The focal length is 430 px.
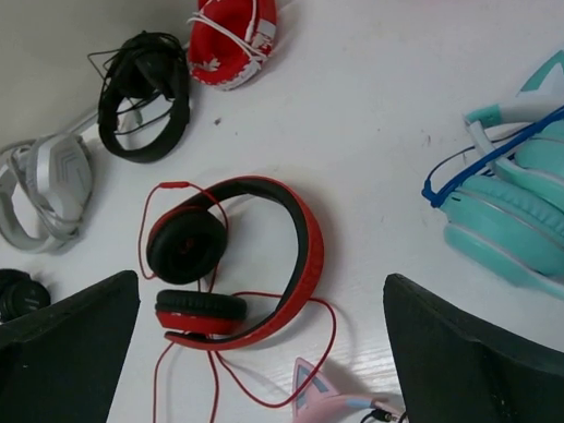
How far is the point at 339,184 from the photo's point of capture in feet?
1.406

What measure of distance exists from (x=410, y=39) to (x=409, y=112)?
0.082 metres

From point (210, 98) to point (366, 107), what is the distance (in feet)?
0.773

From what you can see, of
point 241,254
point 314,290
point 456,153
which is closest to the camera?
point 456,153

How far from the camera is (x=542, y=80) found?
0.302m

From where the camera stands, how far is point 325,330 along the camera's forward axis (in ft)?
1.280

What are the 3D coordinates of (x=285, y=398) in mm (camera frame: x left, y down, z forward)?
(-3, 174, 392)

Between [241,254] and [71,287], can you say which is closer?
[241,254]

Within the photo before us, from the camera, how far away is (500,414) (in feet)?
0.233

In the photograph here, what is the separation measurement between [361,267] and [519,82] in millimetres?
205

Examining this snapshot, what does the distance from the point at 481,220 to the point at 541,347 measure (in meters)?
0.208

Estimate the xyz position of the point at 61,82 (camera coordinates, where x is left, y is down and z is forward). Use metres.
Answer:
(0.370, -0.217, 0.715)

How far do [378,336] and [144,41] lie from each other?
0.475 metres

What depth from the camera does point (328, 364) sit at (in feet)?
1.242

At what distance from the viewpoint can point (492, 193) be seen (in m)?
0.278

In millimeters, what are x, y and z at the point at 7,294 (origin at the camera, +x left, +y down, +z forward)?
(399, 121, 606)

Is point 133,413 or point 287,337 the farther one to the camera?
point 133,413

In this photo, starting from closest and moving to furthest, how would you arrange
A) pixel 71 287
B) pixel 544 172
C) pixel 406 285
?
pixel 406 285 → pixel 544 172 → pixel 71 287

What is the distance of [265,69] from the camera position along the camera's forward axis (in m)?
0.536

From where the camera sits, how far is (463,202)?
0.290 meters

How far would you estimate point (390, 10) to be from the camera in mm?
458

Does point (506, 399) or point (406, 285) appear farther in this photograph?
point (406, 285)

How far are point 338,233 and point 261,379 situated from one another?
0.530ft
